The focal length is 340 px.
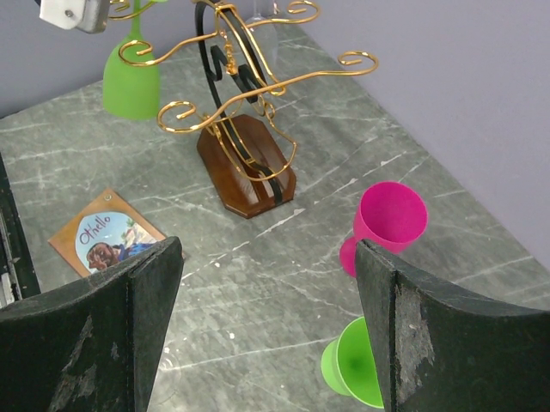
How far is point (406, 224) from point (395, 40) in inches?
14.13

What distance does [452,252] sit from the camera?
1.823 feet

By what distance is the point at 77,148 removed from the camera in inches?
25.59

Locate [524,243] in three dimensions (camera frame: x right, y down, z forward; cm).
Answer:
(40.5, 6.6, 55.7)

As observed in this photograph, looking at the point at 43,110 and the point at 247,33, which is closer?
the point at 247,33

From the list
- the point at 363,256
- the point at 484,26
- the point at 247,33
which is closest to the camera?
the point at 363,256

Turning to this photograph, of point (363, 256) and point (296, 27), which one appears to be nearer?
point (363, 256)

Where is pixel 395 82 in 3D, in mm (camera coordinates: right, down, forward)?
(220, -233, 648)

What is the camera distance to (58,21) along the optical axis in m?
0.29

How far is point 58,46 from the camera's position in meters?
0.68

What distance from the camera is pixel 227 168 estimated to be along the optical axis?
2.004 feet

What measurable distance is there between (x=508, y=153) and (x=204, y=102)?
22.16 inches

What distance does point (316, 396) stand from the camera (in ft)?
1.50

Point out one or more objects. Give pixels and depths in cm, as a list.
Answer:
- brown-edged square picture card (103, 232): 56.0 cm

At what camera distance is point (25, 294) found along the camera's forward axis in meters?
0.52

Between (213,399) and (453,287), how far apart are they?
0.46 meters

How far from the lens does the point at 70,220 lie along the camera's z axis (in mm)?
577

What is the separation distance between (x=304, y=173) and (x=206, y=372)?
0.36 m
